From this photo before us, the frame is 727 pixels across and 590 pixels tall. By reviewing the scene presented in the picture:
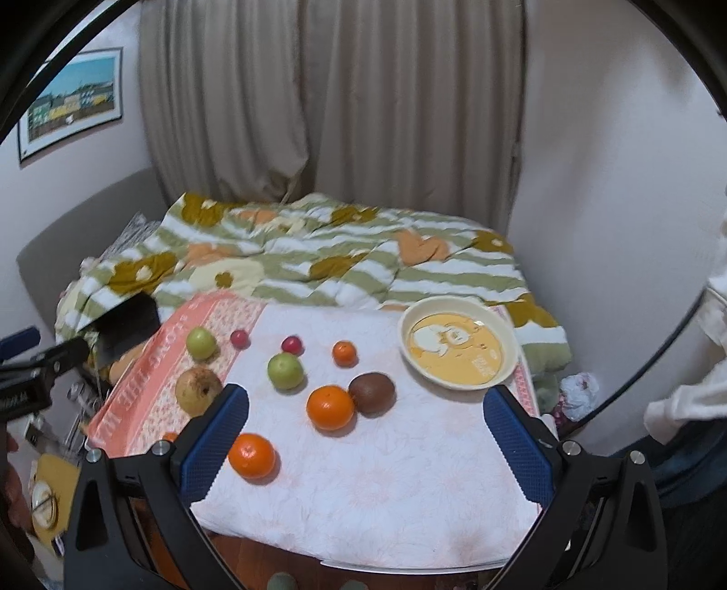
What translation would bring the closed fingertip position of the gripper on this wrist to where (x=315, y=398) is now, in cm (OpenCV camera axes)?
(-6.1, 7.1, 19.6)

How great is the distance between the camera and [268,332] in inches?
18.38

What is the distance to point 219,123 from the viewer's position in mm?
1100

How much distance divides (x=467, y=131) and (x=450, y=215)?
515 mm

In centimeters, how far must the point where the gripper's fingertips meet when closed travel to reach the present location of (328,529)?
23.3

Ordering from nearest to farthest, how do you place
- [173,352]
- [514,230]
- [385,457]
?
1. [385,457]
2. [173,352]
3. [514,230]

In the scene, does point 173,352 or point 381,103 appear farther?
point 381,103

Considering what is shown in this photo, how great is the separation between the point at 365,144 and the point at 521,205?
0.865 metres

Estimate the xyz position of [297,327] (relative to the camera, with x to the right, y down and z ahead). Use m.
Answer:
(-0.117, 0.030, 0.479)

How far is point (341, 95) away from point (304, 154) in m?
0.372

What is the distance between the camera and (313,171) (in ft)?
4.523

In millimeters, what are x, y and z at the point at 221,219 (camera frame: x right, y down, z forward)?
(-625, -396, 1066)

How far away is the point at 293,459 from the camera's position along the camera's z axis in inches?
11.84

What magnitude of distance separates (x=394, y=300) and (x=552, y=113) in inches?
41.63

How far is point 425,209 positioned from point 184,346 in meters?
1.411

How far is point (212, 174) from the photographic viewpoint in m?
1.322

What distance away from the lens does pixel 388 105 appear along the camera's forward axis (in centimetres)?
113.1

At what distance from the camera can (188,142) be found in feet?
3.861

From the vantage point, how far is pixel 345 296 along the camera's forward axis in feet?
2.555

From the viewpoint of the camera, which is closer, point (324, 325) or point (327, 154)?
point (324, 325)

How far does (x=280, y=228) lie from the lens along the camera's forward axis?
1128 millimetres

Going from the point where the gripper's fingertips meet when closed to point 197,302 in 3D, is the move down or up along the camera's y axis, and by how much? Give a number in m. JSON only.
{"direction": "up", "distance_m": 0.052}

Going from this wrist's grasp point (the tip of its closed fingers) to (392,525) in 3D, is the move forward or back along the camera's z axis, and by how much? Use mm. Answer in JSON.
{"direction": "forward", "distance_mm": 111}

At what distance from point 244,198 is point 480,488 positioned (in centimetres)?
163.8

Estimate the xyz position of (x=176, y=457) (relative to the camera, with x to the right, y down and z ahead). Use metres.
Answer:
(-0.055, 0.043, 0.059)

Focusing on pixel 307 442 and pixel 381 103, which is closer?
pixel 307 442

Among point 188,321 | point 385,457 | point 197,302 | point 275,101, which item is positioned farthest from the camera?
point 275,101
